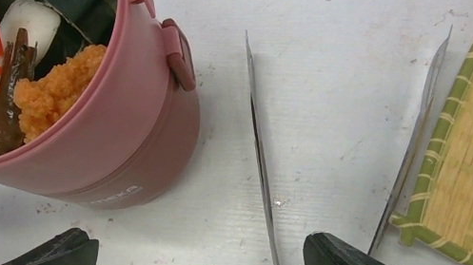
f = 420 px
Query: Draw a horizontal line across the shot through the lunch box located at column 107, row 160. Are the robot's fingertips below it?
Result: yes
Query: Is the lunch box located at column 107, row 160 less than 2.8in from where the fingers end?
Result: no
